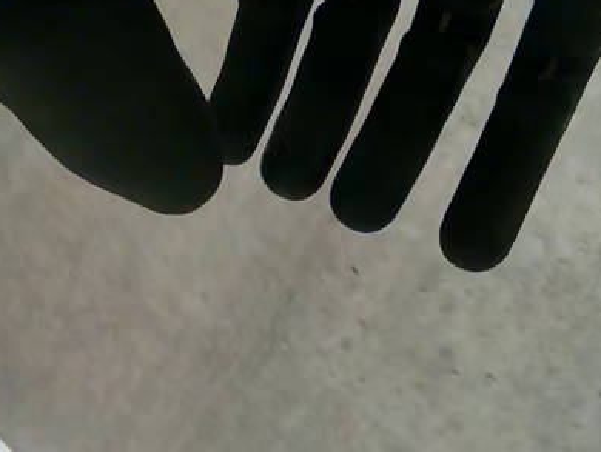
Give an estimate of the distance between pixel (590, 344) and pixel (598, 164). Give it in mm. Estimated: 175 millimeters.
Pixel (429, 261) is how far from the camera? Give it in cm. I'd say 63.7 centimeters.
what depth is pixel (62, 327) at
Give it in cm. About 78.0 centimeters.
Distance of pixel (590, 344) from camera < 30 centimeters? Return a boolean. false
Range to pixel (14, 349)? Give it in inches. Approximately 31.5 inches.
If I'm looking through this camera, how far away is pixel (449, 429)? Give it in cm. Maybe 59.1 centimeters.
